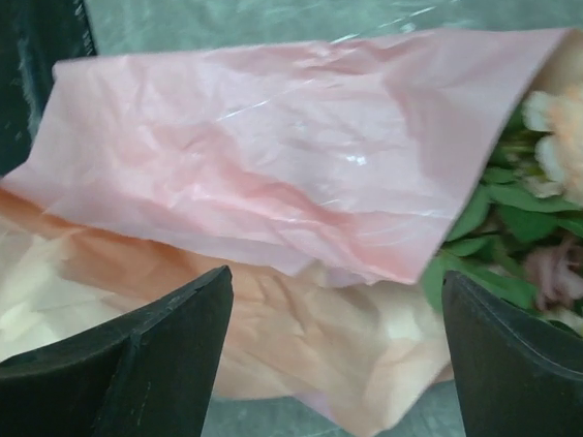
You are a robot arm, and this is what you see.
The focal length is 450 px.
distance from camera to the spot at (504,146), in centimeters?

27.3 centimetres

Let me know the depth of the spot at (449,77). Use centimeters.

27.0 centimetres

Let me know the depth of the spot at (549,173). Use centimeters.

23.9 centimetres

36 centimetres: is the spot at (438,173) farther than that from the camera? Return a boolean.

False

How long would a straight line from the spot at (449,77) to the spot at (504,146) be, in centimeters?

5.7 centimetres

Along the viewing direction, how far away is the spot at (118,395), in centimeters?

8.4 centimetres

